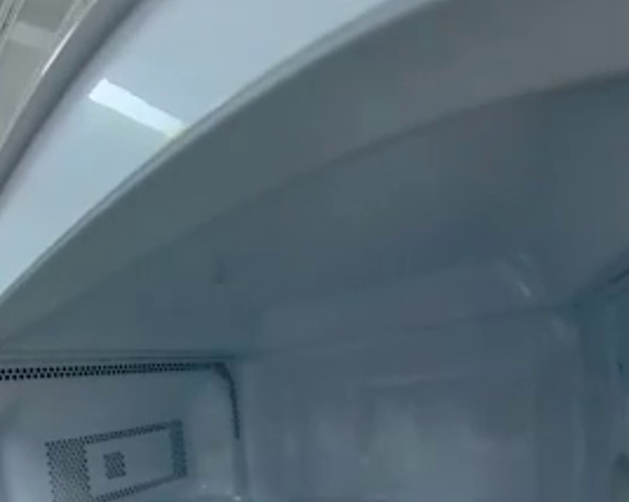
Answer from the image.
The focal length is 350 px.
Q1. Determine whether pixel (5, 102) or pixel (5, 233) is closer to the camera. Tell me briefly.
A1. In the depth comparison of pixel (5, 102) and pixel (5, 233), the closer one is pixel (5, 233).

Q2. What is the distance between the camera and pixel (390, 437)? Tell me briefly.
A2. Pixel (390, 437) is at a depth of 27.4 cm.

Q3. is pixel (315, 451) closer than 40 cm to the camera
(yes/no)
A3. Yes

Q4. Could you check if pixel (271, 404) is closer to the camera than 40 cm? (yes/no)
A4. Yes

